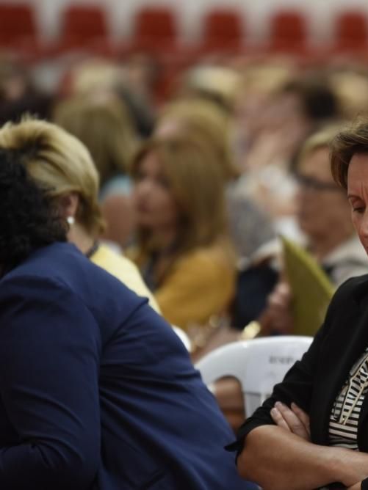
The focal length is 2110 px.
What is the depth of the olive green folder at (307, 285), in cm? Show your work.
Edges: (291, 240), (304, 335)
True size ~ 31.0 cm
Apparent size = sqrt((304 - 291)**2 + (335 - 240)**2) = 96 px
Distance from the camera = focal length * true size / apparent size = 2110 * 31.0 / 96 = 681.4 cm
